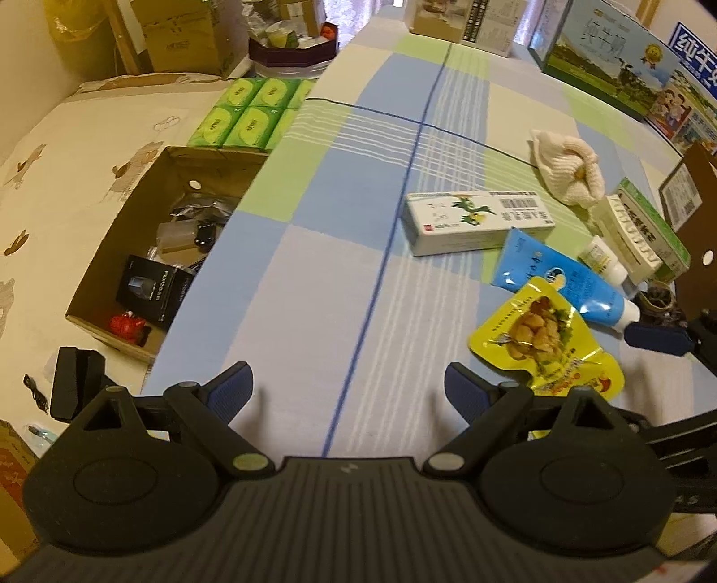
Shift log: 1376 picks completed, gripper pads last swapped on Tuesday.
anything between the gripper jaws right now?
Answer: No, they're empty
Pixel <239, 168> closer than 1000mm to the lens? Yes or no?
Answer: yes
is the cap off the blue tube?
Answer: No, it's on
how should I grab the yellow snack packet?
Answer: Gently by an edge, don't squeeze the middle
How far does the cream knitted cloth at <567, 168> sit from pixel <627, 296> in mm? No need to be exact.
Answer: 136mm
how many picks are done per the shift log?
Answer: 1376 picks
